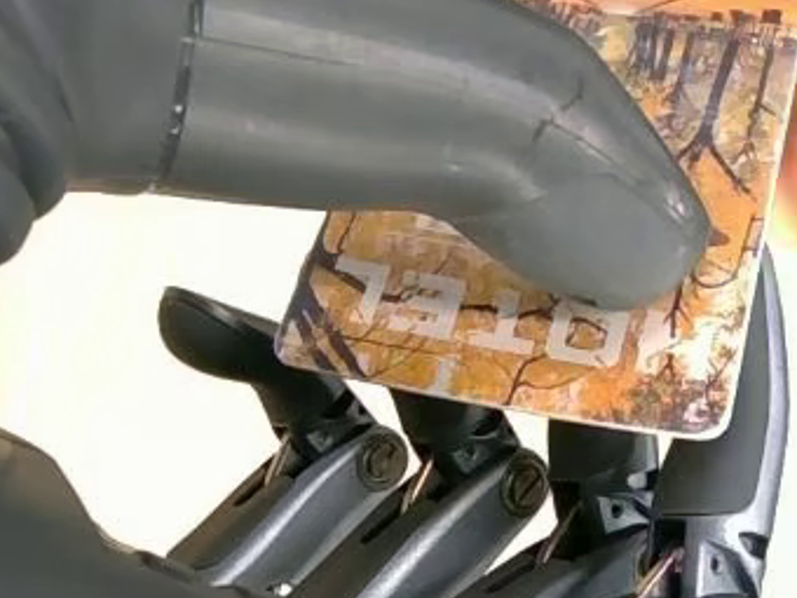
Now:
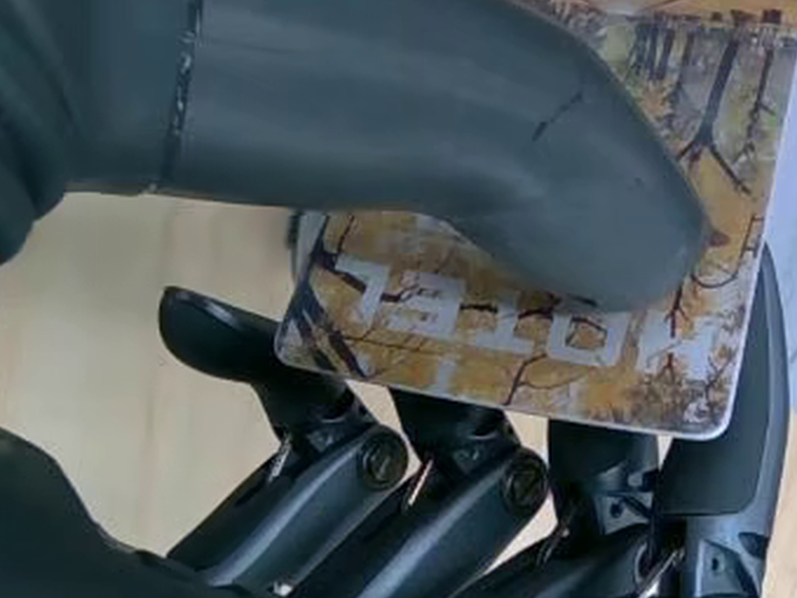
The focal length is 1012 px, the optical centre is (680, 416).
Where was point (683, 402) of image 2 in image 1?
moved
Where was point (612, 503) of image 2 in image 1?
moved
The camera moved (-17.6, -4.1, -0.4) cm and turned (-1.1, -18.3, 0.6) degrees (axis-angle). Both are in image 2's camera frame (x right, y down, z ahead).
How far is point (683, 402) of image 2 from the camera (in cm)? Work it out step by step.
Match in image 1: it moved, so can't triangulate
Estimated depth ≈ 11.9 cm
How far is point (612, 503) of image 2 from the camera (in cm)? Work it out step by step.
Match in image 1: it moved, so can't triangulate
Estimated depth ≈ 13.2 cm
